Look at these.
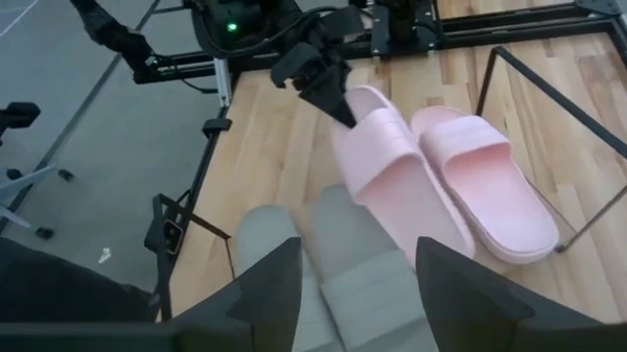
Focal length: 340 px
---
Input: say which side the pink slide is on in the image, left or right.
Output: right
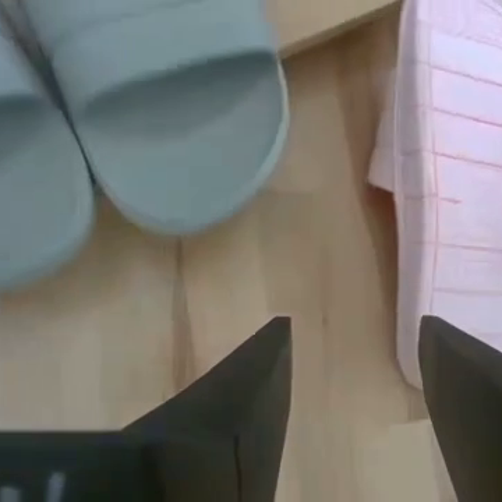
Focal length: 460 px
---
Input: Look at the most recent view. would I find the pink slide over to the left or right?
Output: right
